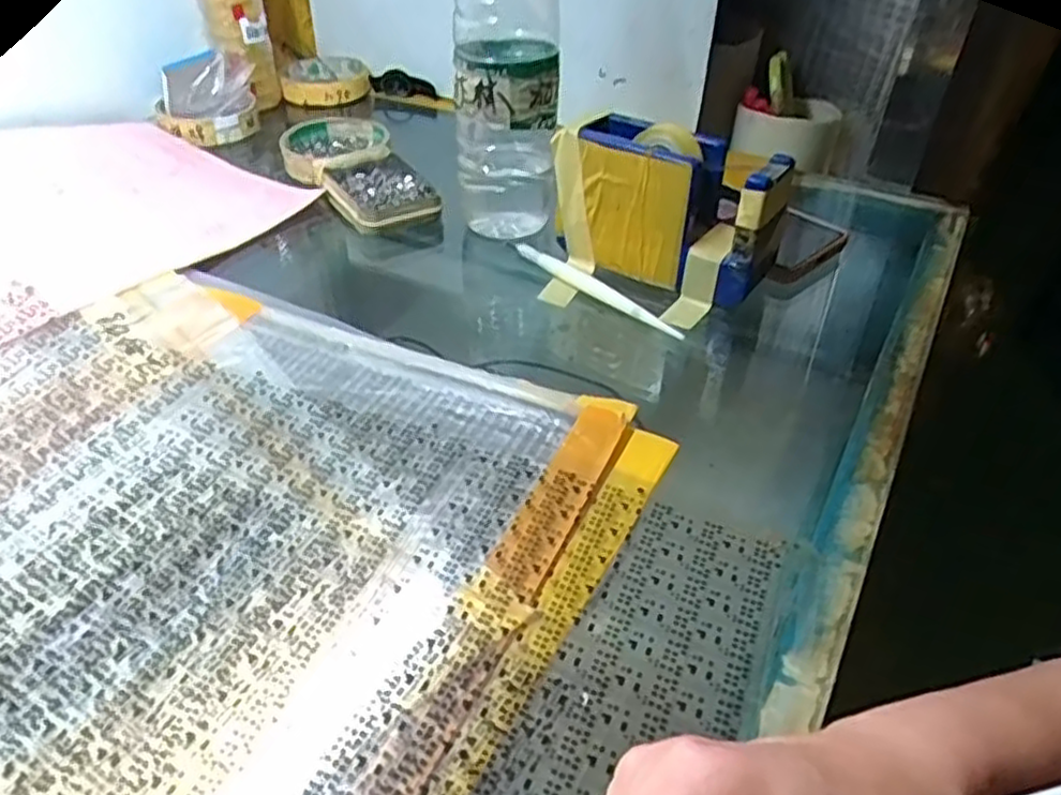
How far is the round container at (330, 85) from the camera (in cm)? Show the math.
Opposite edges: (280, 83), (370, 79)
Actual span parallel to the image plane ≈ 8.9 cm
Apparent span = sqrt((370 - 280)^2 + (83 - 79)^2) = 90 px
Focal length ≈ 760 px
Distance from the camera = focal length * actual span / apparent span = 760 * 8.9 / 90 = 75.2 cm
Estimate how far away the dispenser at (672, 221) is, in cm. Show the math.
Opposite edges: (556, 190), (794, 190)
Actual span parallel to the image plane ≈ 14.1 cm
Apparent span = 794 - 556 = 238 px
Distance from the camera = focal length * actual span / apparent span = 760 * 14.1 / 238 = 45.0 cm
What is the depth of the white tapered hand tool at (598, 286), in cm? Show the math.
Opposite edges: (514, 246), (684, 338)
Actual span parallel to the image plane ≈ 11.6 cm
Apparent span = sqrt((684 - 514)^2 + (338 - 246)^2) = 193 px
Distance from the camera = focal length * actual span / apparent span = 760 * 11.6 / 193 = 45.7 cm
